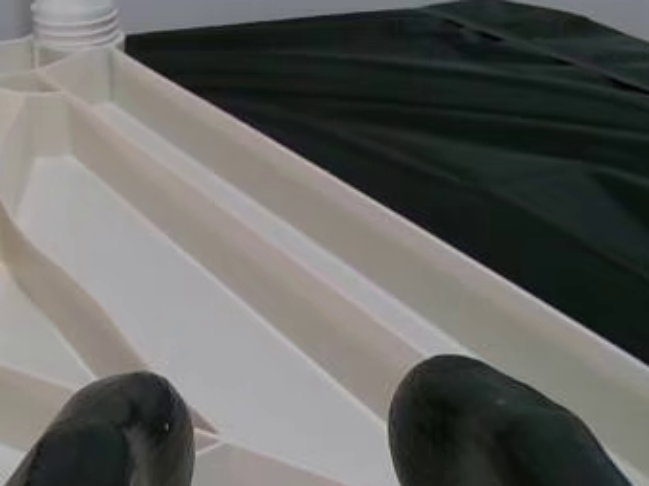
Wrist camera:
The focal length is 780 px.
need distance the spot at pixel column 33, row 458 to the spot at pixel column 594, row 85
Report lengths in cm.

56.0

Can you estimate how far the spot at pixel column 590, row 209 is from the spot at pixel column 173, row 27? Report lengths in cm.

31.8

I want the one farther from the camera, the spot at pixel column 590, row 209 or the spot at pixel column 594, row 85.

spot at pixel column 594, row 85

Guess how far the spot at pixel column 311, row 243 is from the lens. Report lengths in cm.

32.0

